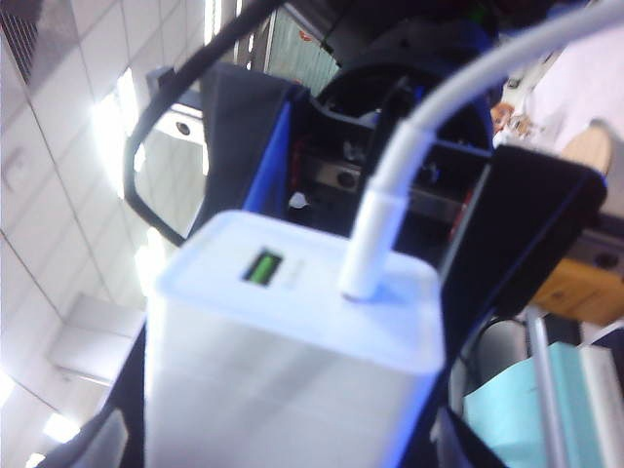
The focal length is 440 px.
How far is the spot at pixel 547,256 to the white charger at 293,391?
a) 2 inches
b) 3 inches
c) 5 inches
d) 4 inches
d
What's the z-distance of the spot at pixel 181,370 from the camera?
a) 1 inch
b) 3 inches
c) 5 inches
b
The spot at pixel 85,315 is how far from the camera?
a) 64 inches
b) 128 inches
b
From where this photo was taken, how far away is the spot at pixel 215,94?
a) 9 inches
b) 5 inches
b
